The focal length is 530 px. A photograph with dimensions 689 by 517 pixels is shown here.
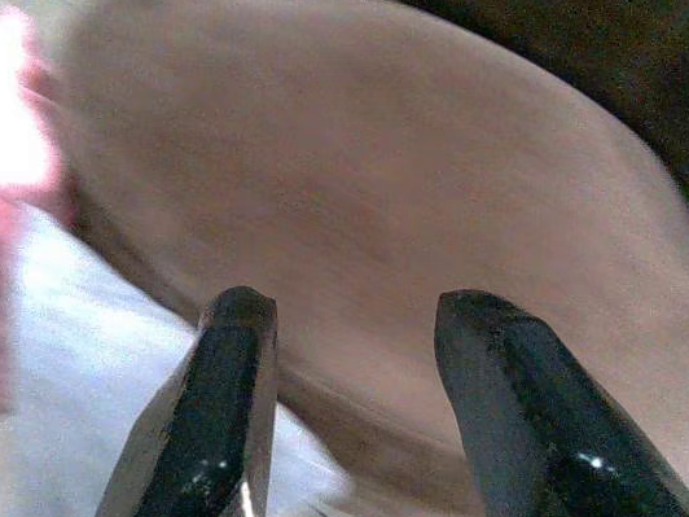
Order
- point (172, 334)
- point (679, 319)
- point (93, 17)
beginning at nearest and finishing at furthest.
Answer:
point (172, 334), point (679, 319), point (93, 17)

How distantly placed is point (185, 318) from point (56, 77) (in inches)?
11.41

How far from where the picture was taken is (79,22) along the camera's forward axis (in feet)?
1.67

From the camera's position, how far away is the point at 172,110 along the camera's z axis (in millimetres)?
403

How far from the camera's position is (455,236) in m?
0.37

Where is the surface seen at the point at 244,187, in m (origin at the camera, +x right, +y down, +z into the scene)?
(-0.071, -0.050, 0.370)

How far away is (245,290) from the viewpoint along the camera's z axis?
0.09 m

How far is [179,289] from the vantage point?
36.4 cm

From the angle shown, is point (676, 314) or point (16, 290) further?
point (676, 314)

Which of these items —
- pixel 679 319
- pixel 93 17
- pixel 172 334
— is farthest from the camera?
pixel 93 17

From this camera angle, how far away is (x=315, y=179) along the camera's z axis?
0.38 metres

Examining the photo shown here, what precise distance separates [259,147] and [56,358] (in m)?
0.20

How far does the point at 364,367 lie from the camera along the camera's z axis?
0.33m

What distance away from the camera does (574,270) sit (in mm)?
388

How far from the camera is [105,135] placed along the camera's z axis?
1.327 ft

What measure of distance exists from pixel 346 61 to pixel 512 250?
231 mm

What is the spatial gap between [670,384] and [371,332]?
0.704 ft

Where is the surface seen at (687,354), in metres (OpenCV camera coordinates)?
(0.248, 0.070, 0.389)

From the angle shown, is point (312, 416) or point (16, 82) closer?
point (312, 416)

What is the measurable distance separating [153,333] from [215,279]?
5.9 cm

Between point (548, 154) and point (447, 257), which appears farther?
point (548, 154)

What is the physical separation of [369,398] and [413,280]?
8.2 cm

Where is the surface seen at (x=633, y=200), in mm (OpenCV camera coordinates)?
(260, -52, 483)
